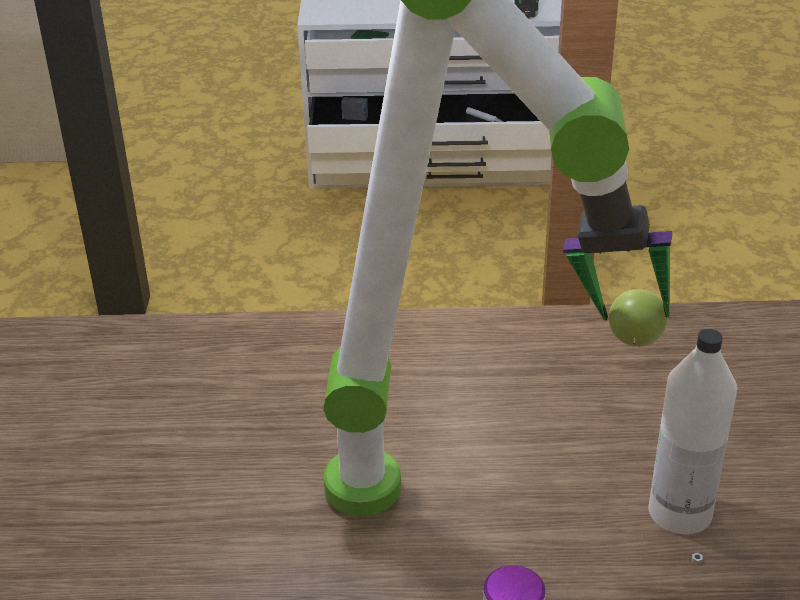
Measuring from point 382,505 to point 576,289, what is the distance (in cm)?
149.2

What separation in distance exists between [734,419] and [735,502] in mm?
176

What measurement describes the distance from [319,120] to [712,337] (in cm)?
216.2

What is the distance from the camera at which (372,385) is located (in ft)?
5.204

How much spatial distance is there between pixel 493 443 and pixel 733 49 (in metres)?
2.946

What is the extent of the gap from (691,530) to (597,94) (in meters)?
0.663

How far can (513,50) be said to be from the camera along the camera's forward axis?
1.284m

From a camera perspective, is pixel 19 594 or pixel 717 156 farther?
pixel 717 156

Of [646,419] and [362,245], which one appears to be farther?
[646,419]

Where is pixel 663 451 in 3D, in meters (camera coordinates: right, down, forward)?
(0.349, 0.201, 1.619)

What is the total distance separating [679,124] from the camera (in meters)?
3.913

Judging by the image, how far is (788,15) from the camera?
4573mm

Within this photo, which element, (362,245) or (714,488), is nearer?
(362,245)

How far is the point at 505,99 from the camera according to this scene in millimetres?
3532

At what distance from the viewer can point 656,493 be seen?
1.667 metres

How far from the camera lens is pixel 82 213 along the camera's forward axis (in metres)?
2.958

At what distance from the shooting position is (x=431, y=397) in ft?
6.265

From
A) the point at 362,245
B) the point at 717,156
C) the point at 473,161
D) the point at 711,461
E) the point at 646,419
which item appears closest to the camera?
the point at 362,245

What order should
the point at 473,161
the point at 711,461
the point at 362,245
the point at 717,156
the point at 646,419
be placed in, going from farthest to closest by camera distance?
1. the point at 717,156
2. the point at 473,161
3. the point at 646,419
4. the point at 711,461
5. the point at 362,245

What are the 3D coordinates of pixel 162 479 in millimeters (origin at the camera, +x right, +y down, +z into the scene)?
(-345, 261, 1775)

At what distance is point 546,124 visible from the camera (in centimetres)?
133.3

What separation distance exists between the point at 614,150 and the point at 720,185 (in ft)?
7.916

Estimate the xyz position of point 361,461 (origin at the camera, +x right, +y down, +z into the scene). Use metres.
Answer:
(-0.053, 0.221, 1.675)
